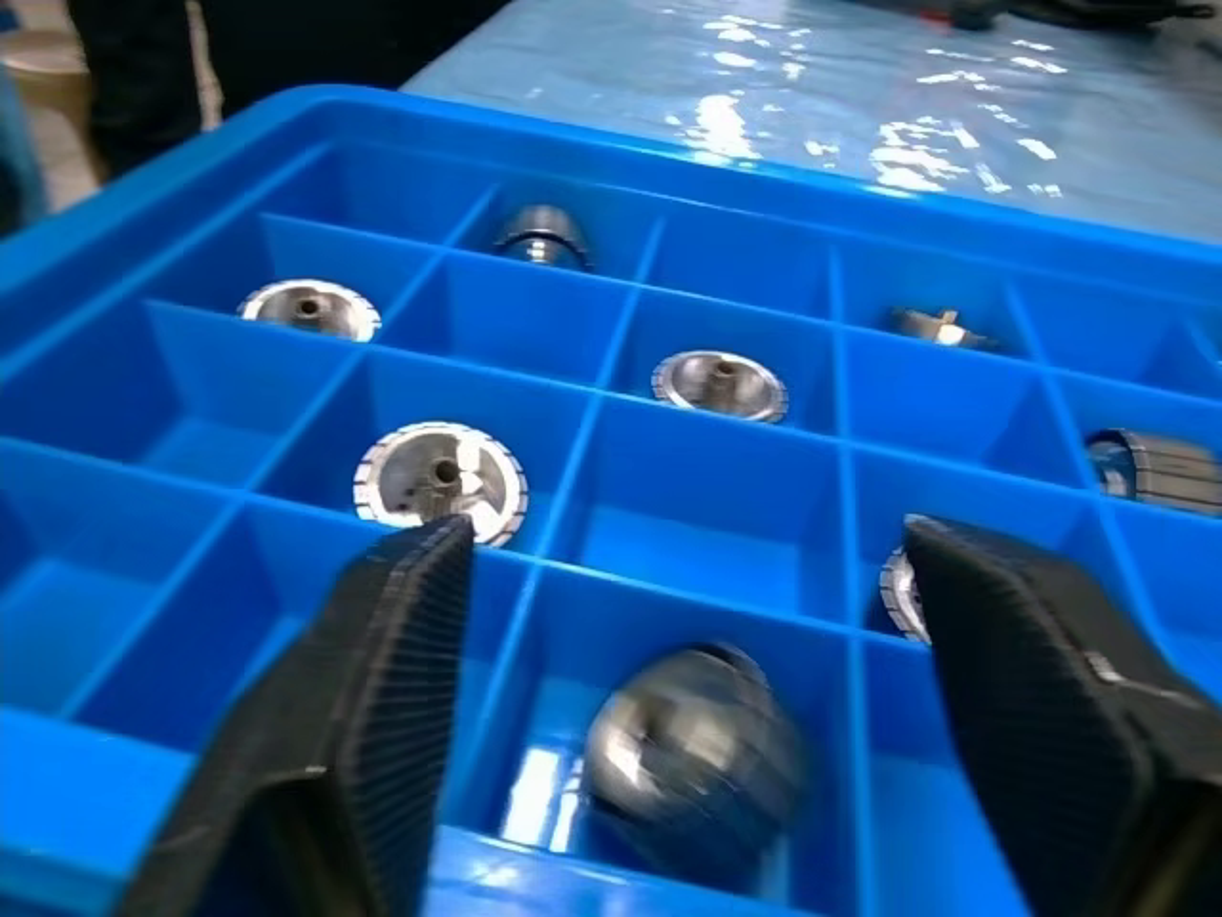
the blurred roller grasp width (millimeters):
33
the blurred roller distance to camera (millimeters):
114
